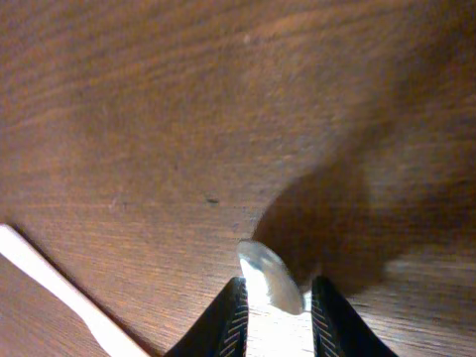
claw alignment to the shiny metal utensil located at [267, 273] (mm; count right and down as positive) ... -4, -2
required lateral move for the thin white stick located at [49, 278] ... left
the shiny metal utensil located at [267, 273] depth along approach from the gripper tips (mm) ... 7
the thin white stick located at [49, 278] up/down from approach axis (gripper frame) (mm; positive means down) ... 66
